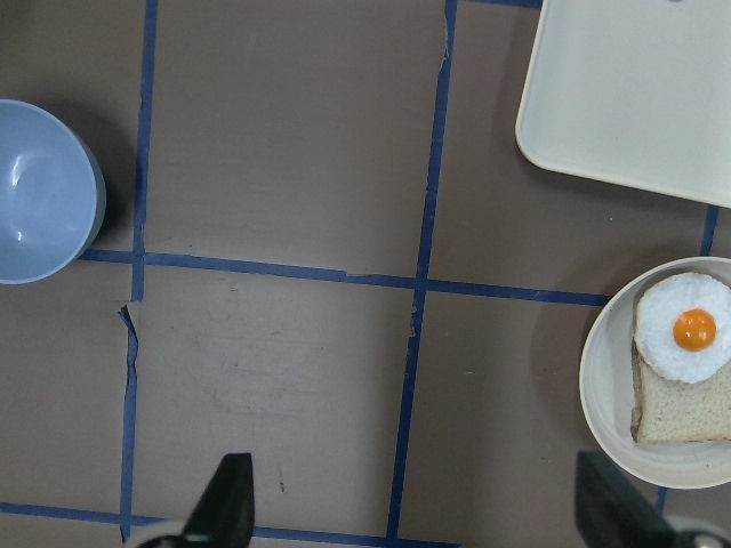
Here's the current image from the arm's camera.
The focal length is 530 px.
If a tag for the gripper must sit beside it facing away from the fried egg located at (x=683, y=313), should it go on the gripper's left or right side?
left
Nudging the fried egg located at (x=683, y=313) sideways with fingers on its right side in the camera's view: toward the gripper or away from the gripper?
toward the gripper
